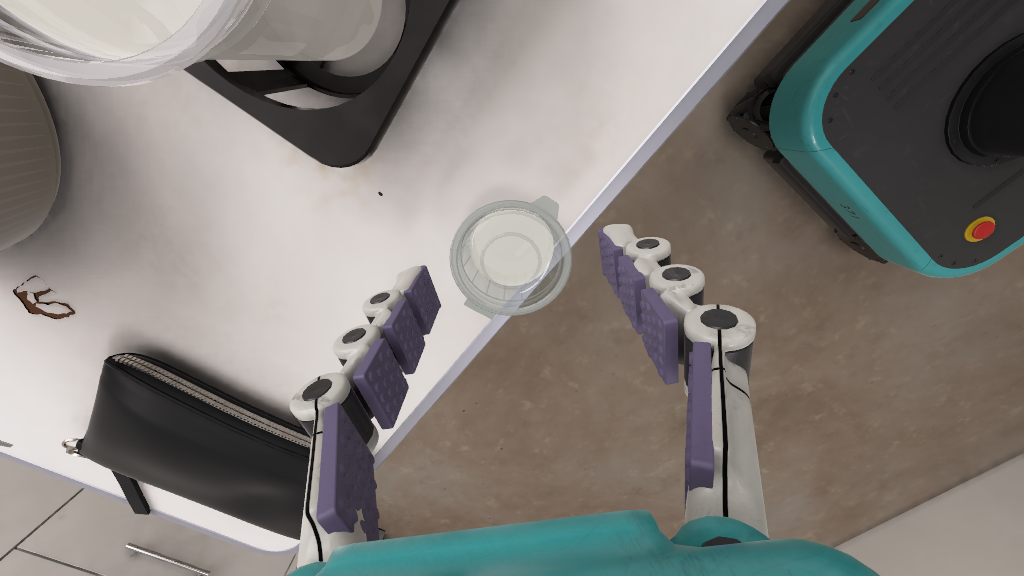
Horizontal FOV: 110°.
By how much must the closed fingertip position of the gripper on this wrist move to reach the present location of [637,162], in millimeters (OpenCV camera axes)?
(64, -64, 37)

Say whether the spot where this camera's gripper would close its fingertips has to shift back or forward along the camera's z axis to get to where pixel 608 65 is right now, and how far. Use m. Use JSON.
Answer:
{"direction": "forward", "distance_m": 0.019}

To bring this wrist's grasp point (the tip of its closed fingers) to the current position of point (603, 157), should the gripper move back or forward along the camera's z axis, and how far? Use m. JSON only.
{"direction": "forward", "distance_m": 0.037}

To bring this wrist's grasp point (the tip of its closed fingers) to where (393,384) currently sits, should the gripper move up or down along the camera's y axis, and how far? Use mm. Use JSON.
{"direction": "down", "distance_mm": 32}

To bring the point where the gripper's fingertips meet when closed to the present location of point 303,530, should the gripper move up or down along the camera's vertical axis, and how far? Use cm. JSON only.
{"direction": "down", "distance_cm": 4.9}

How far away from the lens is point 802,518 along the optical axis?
1406 mm

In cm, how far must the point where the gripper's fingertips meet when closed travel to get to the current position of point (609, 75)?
11.1

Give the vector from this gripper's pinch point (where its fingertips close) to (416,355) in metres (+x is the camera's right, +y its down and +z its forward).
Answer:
(-0.037, 0.027, -0.016)

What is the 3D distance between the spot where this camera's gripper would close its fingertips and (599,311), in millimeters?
911

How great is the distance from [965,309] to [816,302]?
41.6 centimetres

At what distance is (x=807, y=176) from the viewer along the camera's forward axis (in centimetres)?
70.5

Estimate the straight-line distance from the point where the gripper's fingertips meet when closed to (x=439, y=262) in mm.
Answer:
79

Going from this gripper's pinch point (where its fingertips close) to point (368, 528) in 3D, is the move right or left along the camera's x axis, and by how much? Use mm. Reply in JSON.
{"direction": "left", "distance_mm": 32}

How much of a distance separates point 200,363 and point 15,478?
1247 mm

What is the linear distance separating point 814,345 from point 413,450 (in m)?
1.324

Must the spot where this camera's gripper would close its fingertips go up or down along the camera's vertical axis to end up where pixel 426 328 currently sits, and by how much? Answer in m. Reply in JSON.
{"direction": "down", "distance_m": 0.018}

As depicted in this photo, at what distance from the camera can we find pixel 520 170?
19.0 centimetres

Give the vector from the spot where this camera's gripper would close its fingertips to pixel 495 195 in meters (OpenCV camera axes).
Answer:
(-0.010, -0.049, 0.046)

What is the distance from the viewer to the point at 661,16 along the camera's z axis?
16.1cm

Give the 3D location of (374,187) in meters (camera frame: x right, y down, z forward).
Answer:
(-0.075, -0.054, 0.195)
